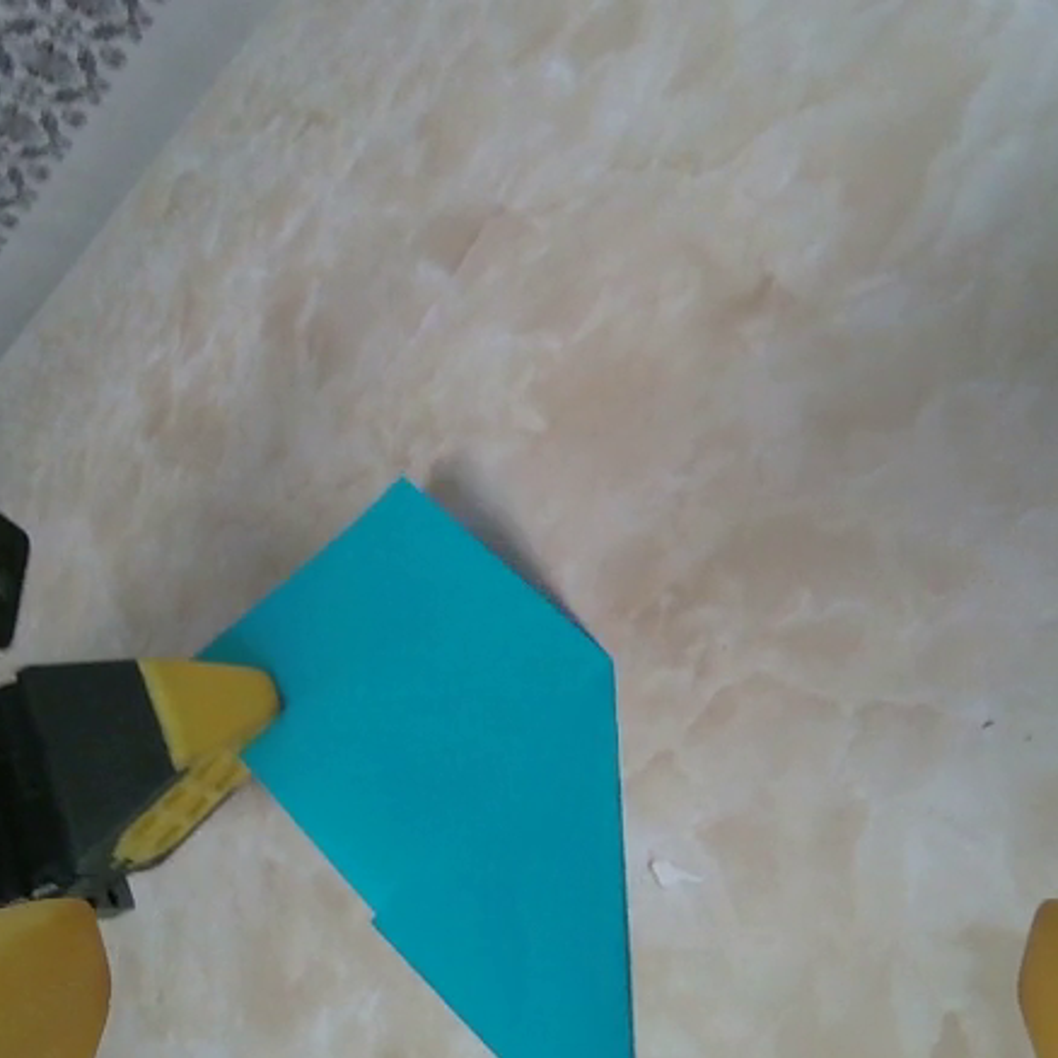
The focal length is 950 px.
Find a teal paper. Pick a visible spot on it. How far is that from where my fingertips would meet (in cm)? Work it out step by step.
Where the fingertips would meet: at (567, 949), depth ≈ 9.3 cm
Teal paper: at (440, 750), depth ≈ 27.3 cm
Forward = object depth − fingertip depth = 27.3 − 9.3 = 18.0 cm
Right of the fingertips ≈ -3.5 cm
Down from the fingertips ≈ 1.1 cm
Total distance = √(forward² + right² + down²) = √(18.0² + (-3.5)² + 1.1²) = 18.4 cm
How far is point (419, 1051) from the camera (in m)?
0.292
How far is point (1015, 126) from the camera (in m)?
0.213
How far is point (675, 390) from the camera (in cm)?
26.9
